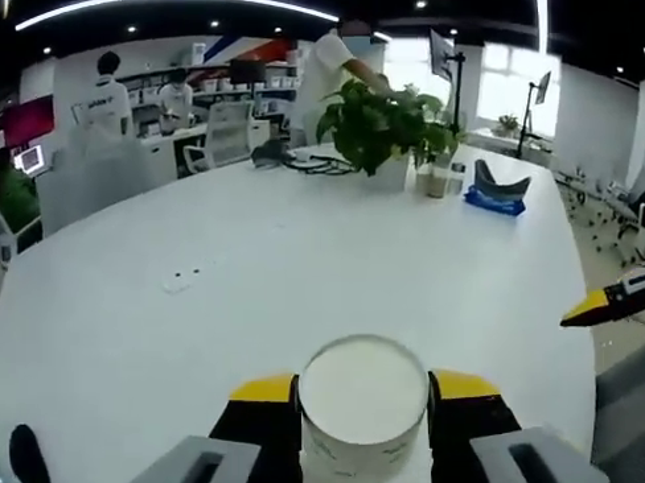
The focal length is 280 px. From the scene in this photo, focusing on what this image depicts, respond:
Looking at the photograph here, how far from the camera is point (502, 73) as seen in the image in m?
3.82

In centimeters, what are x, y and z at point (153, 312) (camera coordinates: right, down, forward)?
(-24.9, 10.0, 34.6)

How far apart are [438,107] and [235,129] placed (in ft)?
6.60

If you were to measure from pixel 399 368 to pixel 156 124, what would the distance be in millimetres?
5445

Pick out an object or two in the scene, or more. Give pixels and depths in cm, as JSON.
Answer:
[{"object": "potted plant", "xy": [383, 128], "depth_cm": 62.2}, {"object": "blue box", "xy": [496, 198], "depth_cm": 64.2}]

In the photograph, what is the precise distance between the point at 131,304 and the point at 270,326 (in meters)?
0.24

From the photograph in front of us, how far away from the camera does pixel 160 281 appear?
1.345ft

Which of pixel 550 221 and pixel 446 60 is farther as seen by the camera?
pixel 446 60

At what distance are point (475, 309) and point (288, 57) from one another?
6.71 m

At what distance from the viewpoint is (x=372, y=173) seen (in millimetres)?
744

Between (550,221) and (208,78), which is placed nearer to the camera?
(550,221)

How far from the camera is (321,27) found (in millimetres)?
4896

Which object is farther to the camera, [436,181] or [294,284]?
[436,181]

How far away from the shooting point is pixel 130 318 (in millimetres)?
330

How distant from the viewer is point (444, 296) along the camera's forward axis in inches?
14.69

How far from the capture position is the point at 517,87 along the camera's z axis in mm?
3720

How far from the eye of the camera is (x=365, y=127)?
646 mm

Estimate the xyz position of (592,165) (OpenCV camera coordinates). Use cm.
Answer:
(478.6, -142.7, 310.7)
